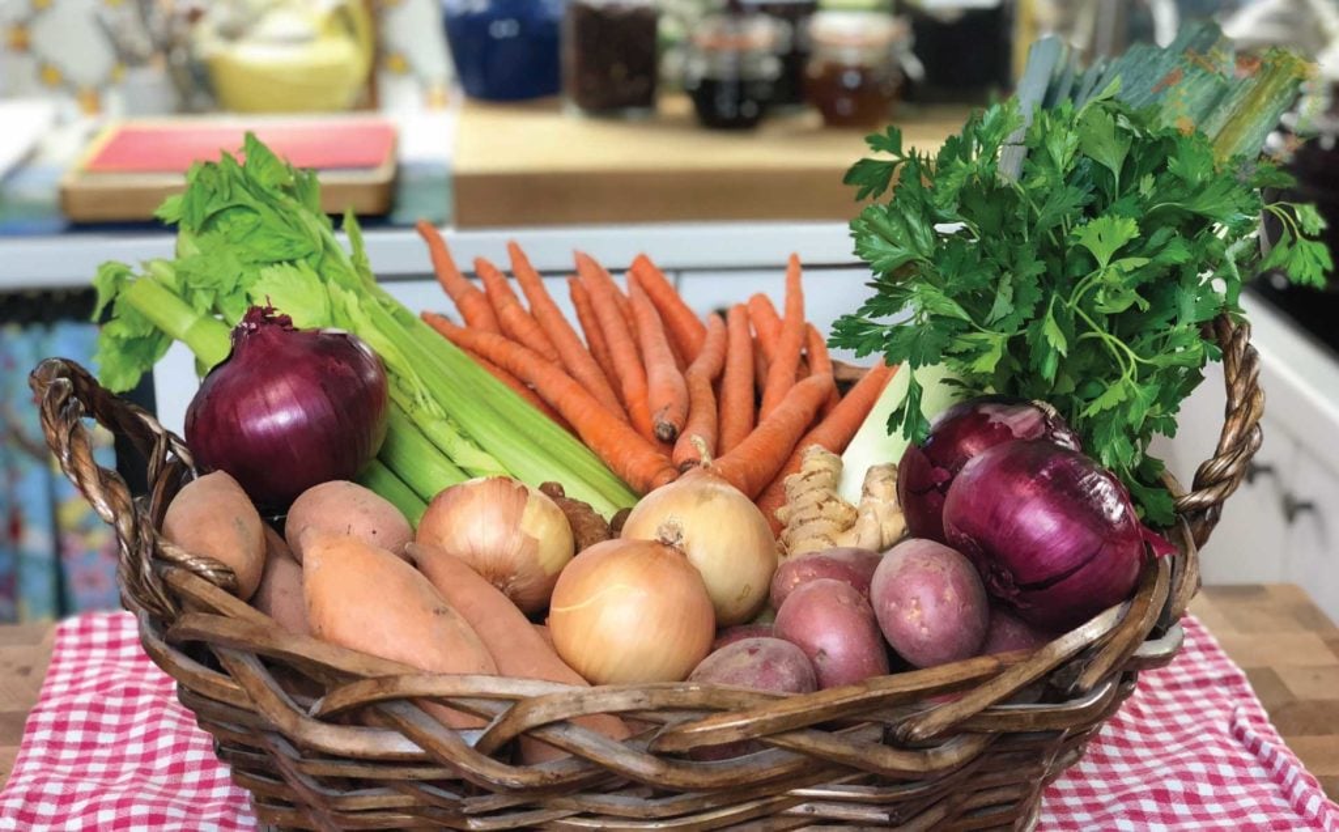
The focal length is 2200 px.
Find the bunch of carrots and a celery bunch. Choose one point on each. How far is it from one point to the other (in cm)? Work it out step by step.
Bunch of carrots: at (659, 372), depth ~ 133.2 cm
Celery bunch: at (343, 292), depth ~ 124.0 cm
Difference in the image plane ~ 18.2 cm
Depth difference = 133.2 - 124.0 = 9.2 cm
Total distance = sqrt(difference in the image plane**2 + depth difference**2) = sqrt(18.2**2 + 9.2**2) = 20.4 cm
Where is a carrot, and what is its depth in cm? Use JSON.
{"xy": [574, 410], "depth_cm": 129.9}
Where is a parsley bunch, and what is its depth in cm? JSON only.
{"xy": [1068, 266], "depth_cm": 101.6}
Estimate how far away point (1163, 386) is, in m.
1.025
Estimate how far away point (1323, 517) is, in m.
1.688
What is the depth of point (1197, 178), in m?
1.008
